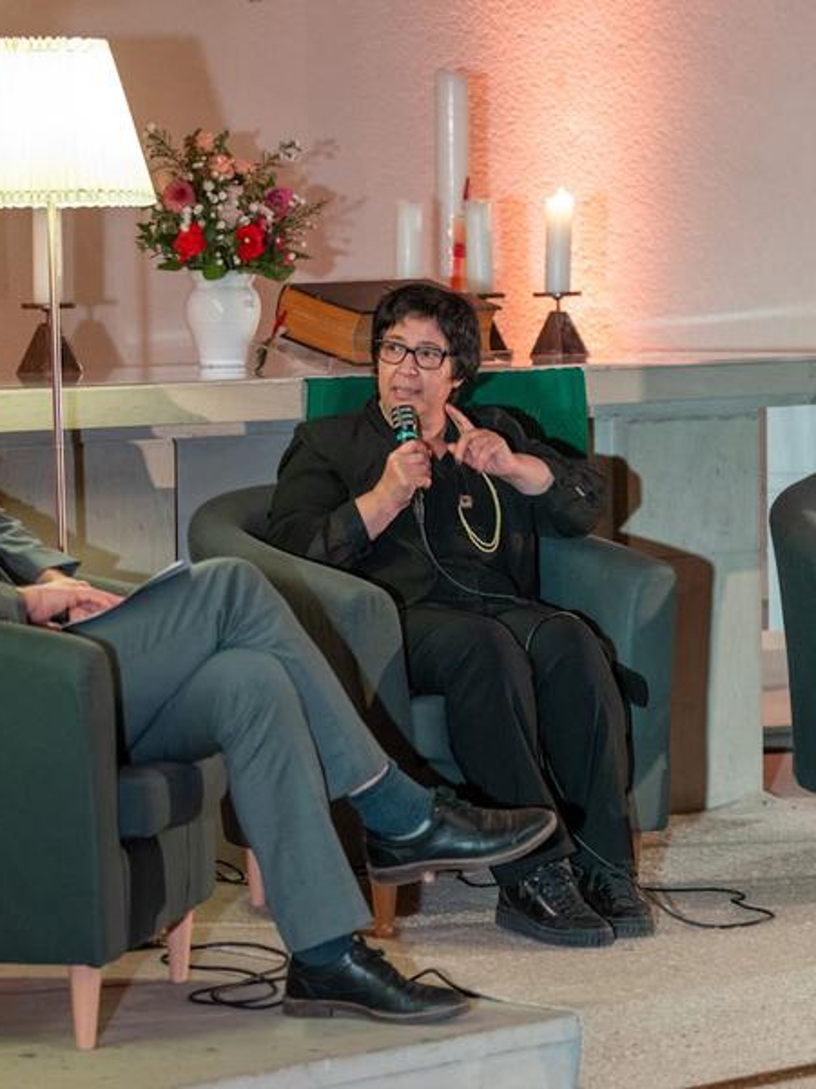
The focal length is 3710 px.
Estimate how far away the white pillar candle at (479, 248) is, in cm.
793.2
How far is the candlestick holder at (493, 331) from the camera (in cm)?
769.0
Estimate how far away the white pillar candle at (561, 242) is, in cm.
782.0
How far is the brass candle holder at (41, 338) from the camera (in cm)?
748.5
